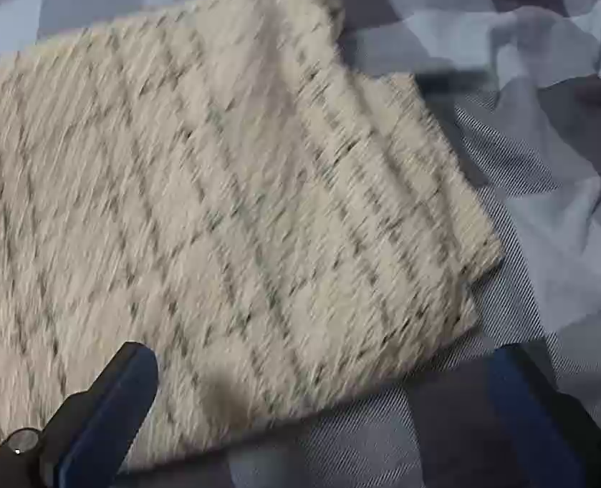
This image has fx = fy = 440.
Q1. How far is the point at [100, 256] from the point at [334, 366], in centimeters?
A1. They're about 10.0cm apart.

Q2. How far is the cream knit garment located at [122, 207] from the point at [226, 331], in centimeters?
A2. They're about 6.6cm apart.

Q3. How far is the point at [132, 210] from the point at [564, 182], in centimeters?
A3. They're about 20.4cm apart.

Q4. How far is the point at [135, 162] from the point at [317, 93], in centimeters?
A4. They're about 8.3cm apart.

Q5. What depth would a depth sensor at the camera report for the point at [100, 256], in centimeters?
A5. I'd say 16.2cm.

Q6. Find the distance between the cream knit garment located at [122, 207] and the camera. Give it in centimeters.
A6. Somewhere near 16.8cm.

